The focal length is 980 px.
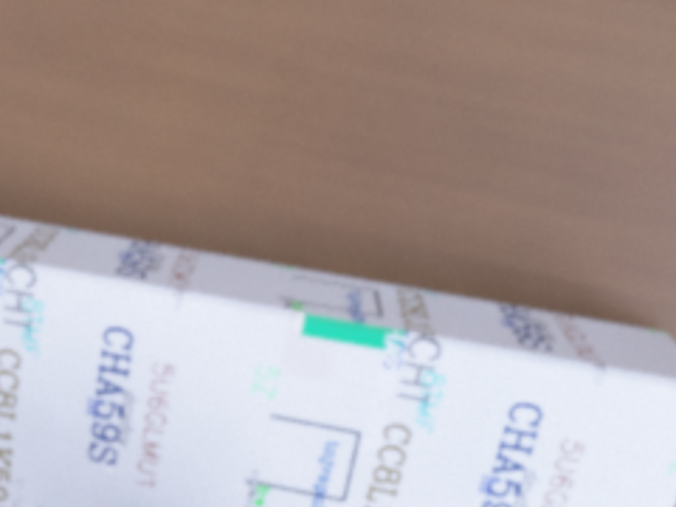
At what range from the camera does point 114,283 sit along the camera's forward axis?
5.44 inches

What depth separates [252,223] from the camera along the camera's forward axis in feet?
0.520

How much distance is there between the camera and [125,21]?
5.84 inches

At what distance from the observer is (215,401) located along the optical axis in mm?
144

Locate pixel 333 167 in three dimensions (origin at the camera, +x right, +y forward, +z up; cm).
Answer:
(-0.1, 15.6, 1.3)

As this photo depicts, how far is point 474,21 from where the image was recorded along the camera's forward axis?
151 mm

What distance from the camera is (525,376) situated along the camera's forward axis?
144 millimetres

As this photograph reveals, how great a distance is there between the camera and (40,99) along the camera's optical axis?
15.1 cm

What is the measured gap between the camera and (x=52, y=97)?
151 mm

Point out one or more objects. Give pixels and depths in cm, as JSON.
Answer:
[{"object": "box", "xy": [215, 423], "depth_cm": 14.5}]
